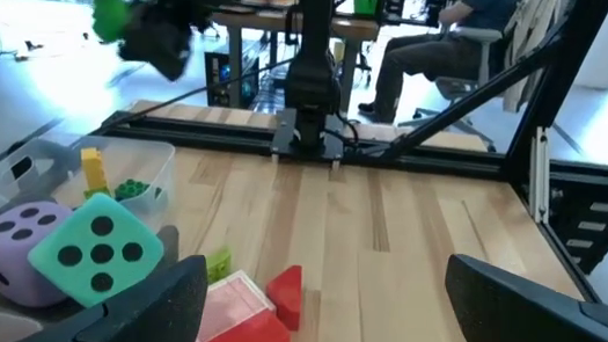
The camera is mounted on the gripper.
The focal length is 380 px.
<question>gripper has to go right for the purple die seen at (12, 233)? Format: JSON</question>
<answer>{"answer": false}</answer>
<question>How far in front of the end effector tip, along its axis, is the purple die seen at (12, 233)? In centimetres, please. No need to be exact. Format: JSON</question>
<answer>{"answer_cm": 22}</answer>
